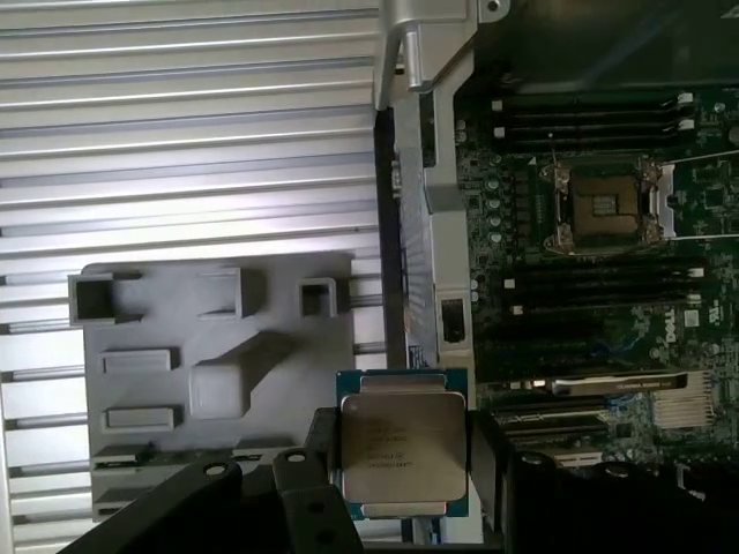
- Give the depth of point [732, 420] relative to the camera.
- 37.1 centimetres.
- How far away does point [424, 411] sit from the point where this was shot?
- Its depth is about 14.1 centimetres.
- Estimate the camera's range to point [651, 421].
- Close to 36.8 centimetres.
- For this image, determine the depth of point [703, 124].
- Point [703, 124] sits about 36.7 centimetres away.
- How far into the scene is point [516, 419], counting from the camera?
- 36.3 centimetres or so.
